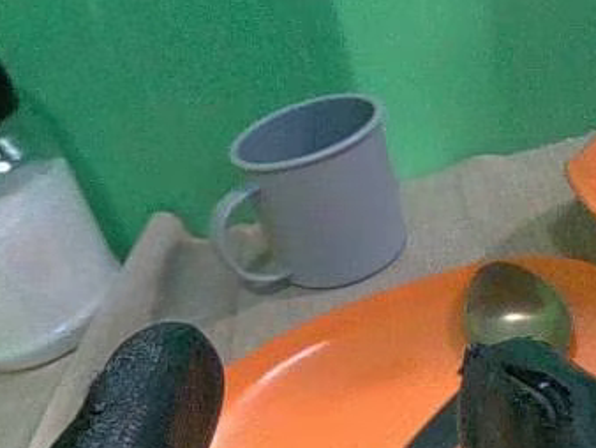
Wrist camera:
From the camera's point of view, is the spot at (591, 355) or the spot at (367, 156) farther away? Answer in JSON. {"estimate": "spot at (367, 156)"}
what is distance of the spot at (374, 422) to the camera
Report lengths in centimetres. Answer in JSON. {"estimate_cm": 28.3}
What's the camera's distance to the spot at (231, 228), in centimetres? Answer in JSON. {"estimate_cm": 45.2}
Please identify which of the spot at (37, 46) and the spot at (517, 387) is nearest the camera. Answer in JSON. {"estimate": "spot at (517, 387)"}
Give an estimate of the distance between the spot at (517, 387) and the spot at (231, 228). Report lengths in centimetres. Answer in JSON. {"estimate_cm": 37.7}
